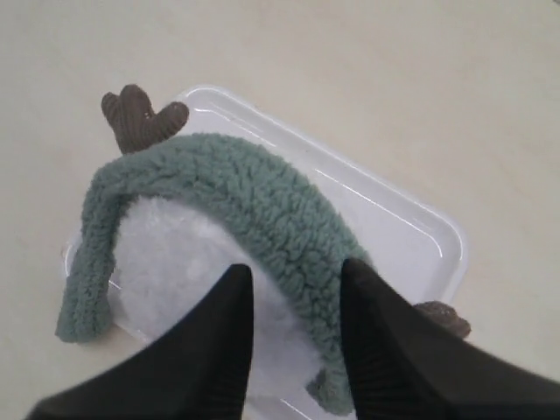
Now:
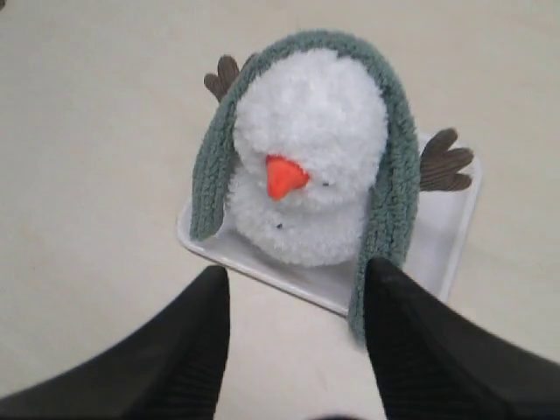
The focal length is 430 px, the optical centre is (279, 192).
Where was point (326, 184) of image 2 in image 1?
hidden
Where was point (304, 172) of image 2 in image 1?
hidden
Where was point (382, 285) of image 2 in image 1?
on the gripper
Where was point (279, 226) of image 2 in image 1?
hidden
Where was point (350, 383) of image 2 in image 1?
out of view
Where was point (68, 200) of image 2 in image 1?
out of view
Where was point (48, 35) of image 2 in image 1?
out of view
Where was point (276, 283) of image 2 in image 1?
hidden
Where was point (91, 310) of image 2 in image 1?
out of view
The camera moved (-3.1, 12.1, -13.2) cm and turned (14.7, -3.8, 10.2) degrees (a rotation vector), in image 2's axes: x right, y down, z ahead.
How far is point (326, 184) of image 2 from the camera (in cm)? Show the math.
Same point in image 1: hidden, so can't triangulate
Estimated depth ≈ 28.0 cm
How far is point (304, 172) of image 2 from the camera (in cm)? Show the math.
Same point in image 1: hidden, so can't triangulate
Estimated depth ≈ 27.3 cm
